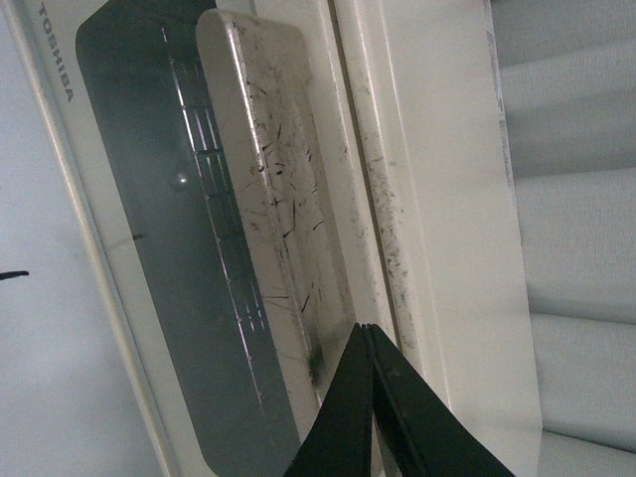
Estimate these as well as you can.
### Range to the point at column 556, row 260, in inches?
10.5 in

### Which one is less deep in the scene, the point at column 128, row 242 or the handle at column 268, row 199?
the handle at column 268, row 199

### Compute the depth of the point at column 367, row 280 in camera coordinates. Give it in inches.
4.2 in

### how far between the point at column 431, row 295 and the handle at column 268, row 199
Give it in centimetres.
6.1 cm

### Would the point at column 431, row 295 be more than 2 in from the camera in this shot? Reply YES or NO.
YES

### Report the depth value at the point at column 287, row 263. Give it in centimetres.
8.9 cm

